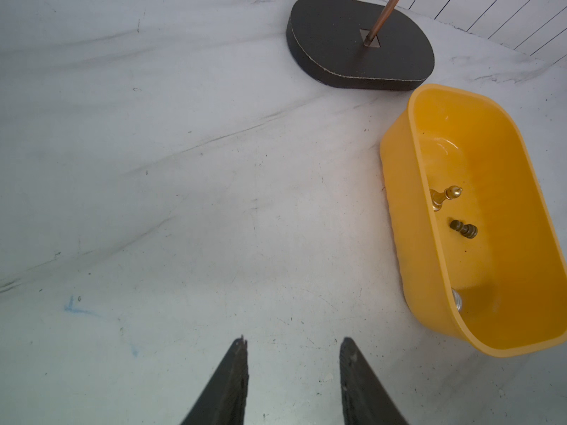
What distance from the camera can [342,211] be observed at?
0.248 m

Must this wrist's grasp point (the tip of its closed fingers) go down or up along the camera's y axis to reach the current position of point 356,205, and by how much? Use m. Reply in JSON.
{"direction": "up", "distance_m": 0.057}

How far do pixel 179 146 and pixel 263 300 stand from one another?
0.486ft

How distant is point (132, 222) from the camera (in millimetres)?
189

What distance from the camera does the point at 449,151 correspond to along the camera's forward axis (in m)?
0.317

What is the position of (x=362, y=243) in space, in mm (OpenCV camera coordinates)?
(81, 30, 245)

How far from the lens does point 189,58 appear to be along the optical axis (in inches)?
9.47

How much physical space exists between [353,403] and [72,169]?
0.764 ft

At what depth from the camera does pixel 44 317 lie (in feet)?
0.526

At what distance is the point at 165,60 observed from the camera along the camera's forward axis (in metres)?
0.233

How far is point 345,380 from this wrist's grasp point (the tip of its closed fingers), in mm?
24

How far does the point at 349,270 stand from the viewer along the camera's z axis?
23.3 cm

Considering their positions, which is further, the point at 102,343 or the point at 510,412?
the point at 510,412

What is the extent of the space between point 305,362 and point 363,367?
14.4cm

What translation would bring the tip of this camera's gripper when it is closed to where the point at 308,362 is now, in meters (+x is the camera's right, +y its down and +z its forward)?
(0.020, 0.068, 0.107)

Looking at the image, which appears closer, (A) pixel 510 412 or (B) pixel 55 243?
(B) pixel 55 243

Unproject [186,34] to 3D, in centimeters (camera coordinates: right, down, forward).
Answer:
(-10.0, -17.2, 24.6)

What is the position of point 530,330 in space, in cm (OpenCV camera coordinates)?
(23.6, 10.6, 22.5)

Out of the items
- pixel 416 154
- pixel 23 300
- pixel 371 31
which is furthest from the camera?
pixel 371 31

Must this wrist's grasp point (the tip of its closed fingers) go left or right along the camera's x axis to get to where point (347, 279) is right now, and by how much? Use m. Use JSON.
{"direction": "right", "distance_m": 0.061}

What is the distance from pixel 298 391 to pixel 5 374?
0.636 ft

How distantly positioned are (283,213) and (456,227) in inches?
8.20

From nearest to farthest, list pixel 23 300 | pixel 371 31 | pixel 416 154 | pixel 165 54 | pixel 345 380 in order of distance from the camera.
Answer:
pixel 345 380 < pixel 23 300 < pixel 416 154 < pixel 165 54 < pixel 371 31

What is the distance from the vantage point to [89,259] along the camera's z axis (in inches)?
6.91

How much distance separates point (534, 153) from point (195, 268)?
53.8cm

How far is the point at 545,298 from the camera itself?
0.239 meters

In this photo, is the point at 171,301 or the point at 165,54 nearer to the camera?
the point at 171,301
